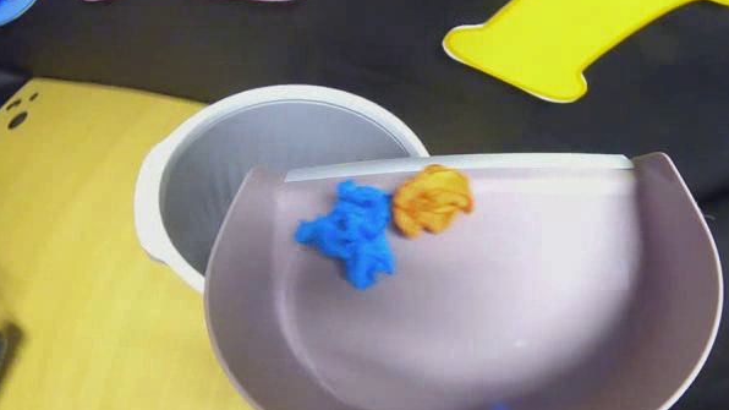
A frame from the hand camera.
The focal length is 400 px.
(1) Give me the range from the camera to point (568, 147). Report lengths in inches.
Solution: Roughly 16.5 inches
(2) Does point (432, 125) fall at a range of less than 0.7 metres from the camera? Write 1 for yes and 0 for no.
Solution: 1
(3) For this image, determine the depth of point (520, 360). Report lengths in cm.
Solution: Roughly 14.5 centimetres
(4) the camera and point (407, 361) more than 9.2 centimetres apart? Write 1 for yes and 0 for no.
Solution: 1
